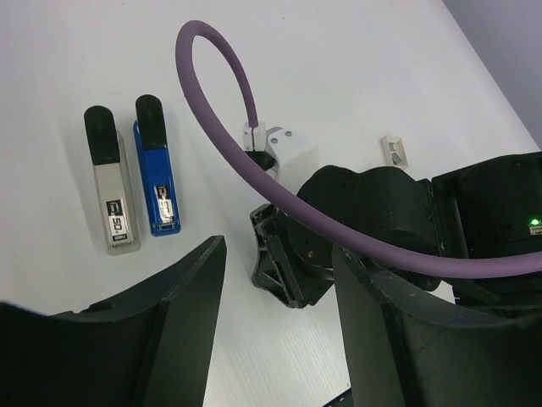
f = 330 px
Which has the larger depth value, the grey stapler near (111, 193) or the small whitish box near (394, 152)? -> the small whitish box
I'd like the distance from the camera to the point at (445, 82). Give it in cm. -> 64.0 cm
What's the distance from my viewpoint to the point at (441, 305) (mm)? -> 76 mm
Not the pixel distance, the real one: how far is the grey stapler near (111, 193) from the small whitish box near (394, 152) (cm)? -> 41.0 cm
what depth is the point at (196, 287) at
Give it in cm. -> 10.0 cm
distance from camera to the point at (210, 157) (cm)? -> 42.0 cm
